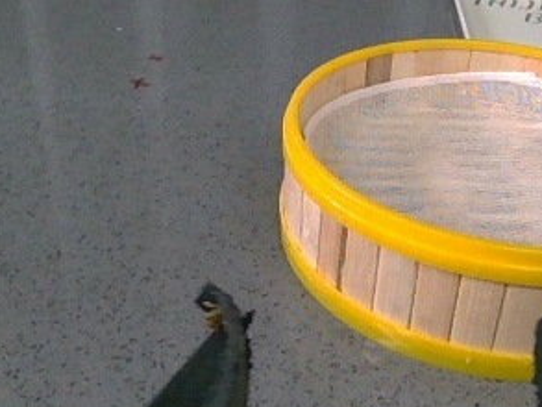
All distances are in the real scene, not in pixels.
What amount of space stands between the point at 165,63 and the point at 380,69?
0.645 ft

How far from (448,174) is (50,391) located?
8.81 inches

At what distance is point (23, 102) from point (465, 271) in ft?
1.142

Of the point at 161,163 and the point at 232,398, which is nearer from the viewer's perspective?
the point at 232,398

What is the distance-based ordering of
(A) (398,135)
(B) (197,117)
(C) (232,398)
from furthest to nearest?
1. (B) (197,117)
2. (A) (398,135)
3. (C) (232,398)

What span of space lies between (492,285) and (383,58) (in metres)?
0.199

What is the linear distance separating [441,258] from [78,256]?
18.5 cm

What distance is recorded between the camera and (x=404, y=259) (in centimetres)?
29.7

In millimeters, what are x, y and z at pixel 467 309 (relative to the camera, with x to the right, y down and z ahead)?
(79, 43, 295)

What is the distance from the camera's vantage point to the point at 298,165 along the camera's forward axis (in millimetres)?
334

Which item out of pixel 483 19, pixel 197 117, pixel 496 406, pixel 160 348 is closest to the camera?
pixel 496 406

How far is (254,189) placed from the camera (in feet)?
1.402

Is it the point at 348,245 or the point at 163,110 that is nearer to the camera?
the point at 348,245

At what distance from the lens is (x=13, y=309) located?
34.3 centimetres

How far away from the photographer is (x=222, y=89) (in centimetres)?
53.6

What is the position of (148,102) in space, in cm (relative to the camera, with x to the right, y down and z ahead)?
(-8.4, -7.0, 51.7)

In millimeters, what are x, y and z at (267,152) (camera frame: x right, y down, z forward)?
(-2, -32, 464)

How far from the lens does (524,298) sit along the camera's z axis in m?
0.286

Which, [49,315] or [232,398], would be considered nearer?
[232,398]

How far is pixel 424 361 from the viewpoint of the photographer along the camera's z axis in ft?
1.037

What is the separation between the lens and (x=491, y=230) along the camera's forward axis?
350 mm

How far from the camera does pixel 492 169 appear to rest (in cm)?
40.0

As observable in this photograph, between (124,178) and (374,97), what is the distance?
6.13 inches
